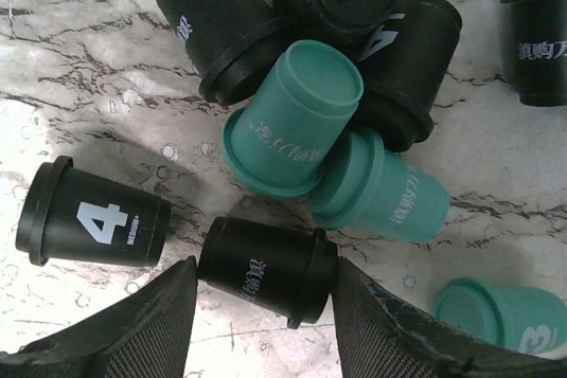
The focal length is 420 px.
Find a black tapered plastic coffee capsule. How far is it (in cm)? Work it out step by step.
Position in the image: (281, 270)
Edges: (205, 240), (331, 288)
Apparent size = √((331 - 205)² + (288 - 240)²) = 135 px
True size ≈ 4.5 cm
Distance from the camera = focal length × true size / apparent size = 420 × 4.5 / 135 = 14.0 cm
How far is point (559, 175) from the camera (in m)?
0.167
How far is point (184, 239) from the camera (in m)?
0.161
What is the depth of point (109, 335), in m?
0.081
